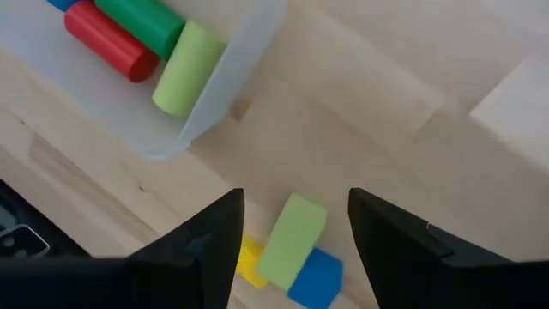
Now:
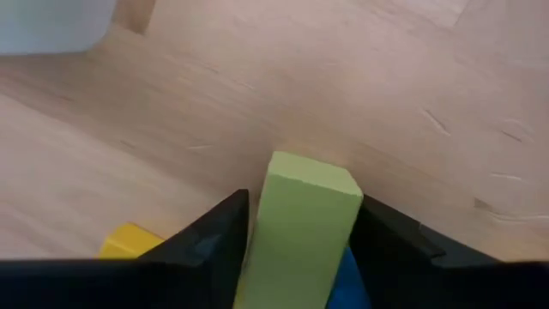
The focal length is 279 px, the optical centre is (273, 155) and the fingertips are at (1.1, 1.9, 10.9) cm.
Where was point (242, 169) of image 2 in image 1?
[275, 199]
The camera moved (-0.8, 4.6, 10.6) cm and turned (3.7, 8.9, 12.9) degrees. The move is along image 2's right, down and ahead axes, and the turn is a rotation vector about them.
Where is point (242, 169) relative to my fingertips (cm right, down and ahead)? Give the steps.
In image 1: (275, 199)
Lens distortion: small
With the camera's turn undone = (275, 199) rotated by (-3.7, -8.9, -12.9) degrees = (244, 221)
Parallax in y = 221 - 169 = 52 px
Pixels from centre = 221 - 155 = 66 px
Depth = (focal length * move down - pixels from centre * move ahead) / parallax = (279 * 4.6 - 66 * 10.6) / 52 = (1283.4 - 699.6) / 52 = 583.8 / 52 = 11.2 cm
Right of the camera = (x - centre x) * depth / focal length = (242 - 273) * 11.2 / 279 = -1.2 cm
Down from the camera = (y - centre y) * depth / focal length = (169 - 155) * 11.2 / 279 = 0.6 cm
From the fingertips = (right, down, depth) - fingertips = (-1.2, 0.6, 11.2) - (1.1, 1.9, 10.9) = (-2.3, -1.3, 0.3) cm
Would the fingertips close on that exact spot? maybe
